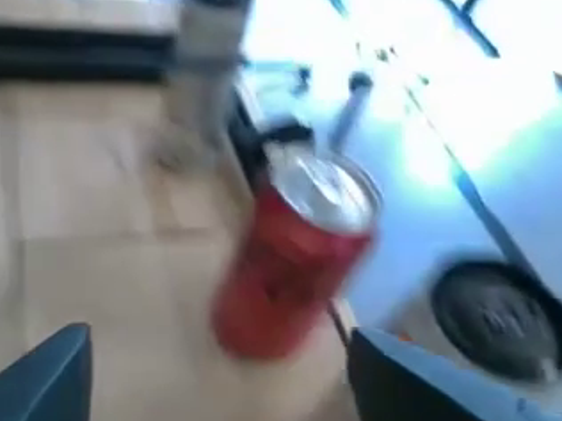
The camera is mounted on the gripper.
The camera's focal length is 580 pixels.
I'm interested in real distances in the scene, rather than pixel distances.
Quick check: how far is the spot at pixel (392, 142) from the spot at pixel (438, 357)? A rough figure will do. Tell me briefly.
Roughly 86 in.

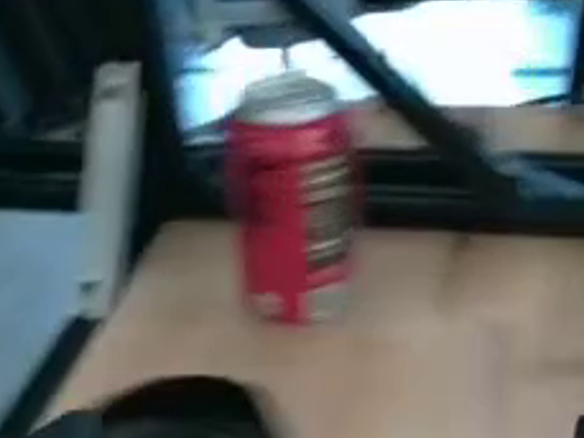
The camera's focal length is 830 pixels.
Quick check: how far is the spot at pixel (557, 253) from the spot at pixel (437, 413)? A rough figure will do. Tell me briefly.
Roughly 6 in.

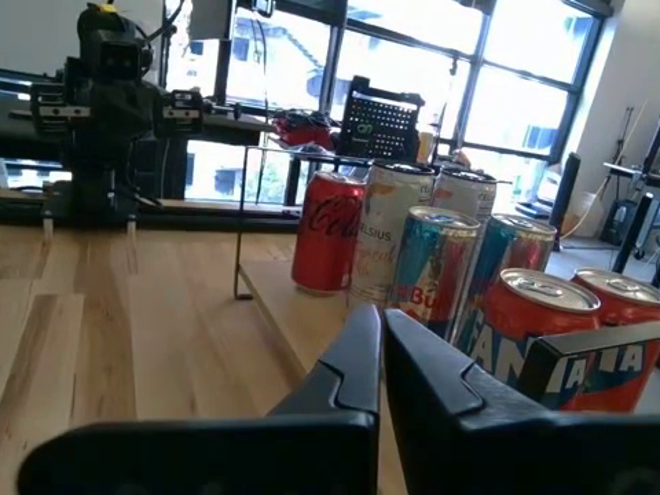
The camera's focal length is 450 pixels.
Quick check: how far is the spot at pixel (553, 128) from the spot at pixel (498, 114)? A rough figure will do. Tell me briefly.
Roughly 30 in.

